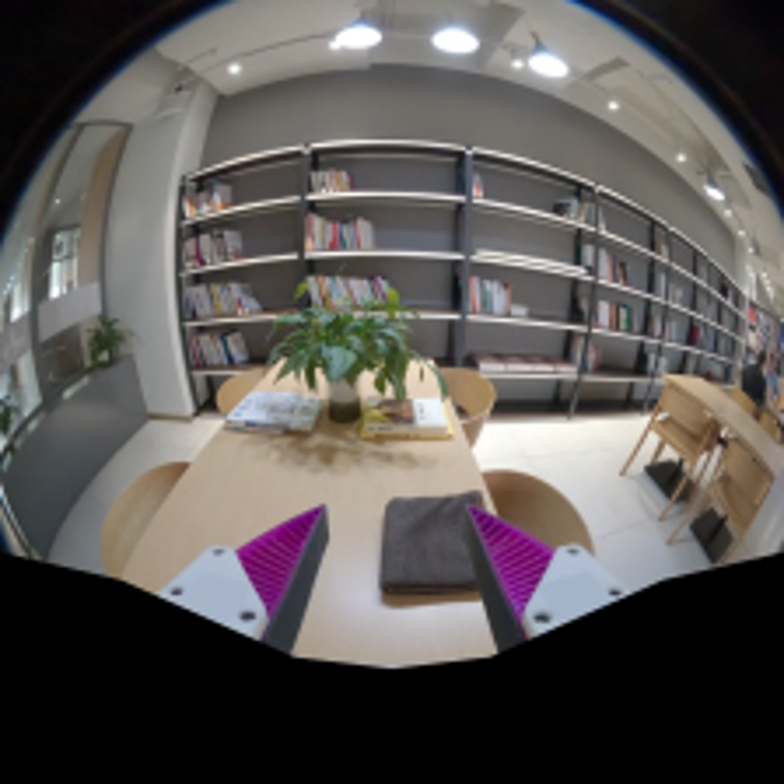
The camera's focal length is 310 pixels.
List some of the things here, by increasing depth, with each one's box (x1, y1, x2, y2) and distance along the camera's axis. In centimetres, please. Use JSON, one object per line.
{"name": "dark gray folded cloth", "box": [382, 490, 483, 595], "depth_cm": 43.1}
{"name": "wooden table", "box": [122, 402, 497, 665], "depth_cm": 57.5}
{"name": "wooden chair", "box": [483, 469, 595, 553], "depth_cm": 65.5}
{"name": "green potted plant", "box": [270, 287, 448, 424], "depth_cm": 70.2}
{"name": "book", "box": [360, 396, 452, 441], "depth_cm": 79.8}
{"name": "book", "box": [224, 392, 322, 434], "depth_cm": 80.7}
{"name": "wooden chair", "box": [217, 368, 266, 416], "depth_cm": 111.7}
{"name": "wooden chair", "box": [441, 368, 497, 444], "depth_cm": 121.4}
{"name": "book", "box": [206, 182, 231, 210], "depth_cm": 163.2}
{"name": "book", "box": [472, 354, 508, 371], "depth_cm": 220.8}

